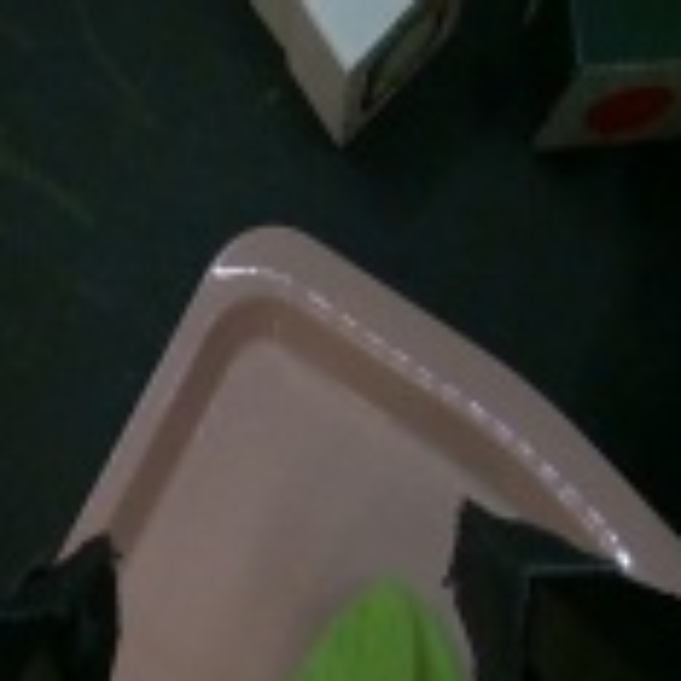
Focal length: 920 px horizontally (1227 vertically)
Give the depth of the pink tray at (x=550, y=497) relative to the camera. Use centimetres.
24.7 centimetres from the camera.
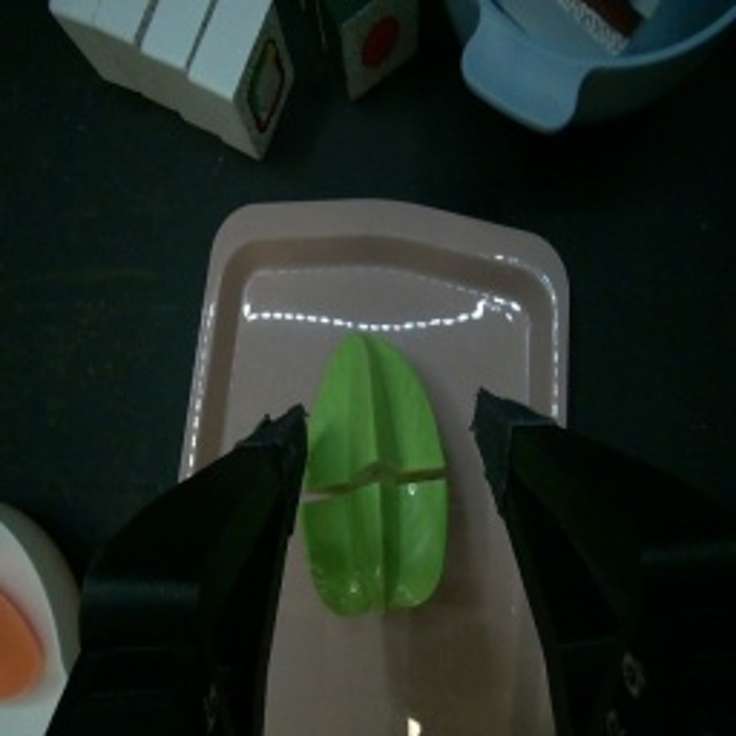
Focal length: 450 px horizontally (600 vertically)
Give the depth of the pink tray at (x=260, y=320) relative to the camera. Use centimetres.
23.0 centimetres from the camera.
